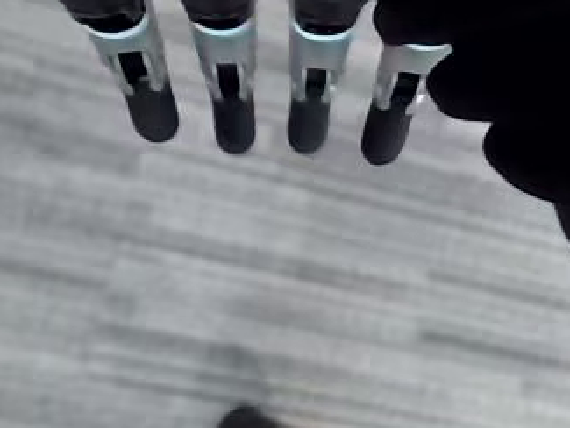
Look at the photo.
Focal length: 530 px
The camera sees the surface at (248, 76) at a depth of 15.9 cm.
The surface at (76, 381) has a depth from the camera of 53.9 cm.
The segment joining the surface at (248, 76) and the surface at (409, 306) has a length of 49.0 cm.
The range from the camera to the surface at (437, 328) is 60.1 cm.
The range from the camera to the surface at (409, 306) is 60.1 cm.
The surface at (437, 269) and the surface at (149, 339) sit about 33.3 cm from each other.
